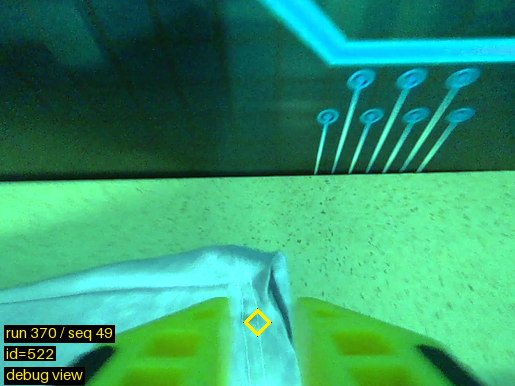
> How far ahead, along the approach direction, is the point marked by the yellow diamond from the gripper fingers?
About 11.9 cm.
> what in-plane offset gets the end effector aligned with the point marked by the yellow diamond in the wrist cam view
Left by 0.3 cm, then down by 13.8 cm.
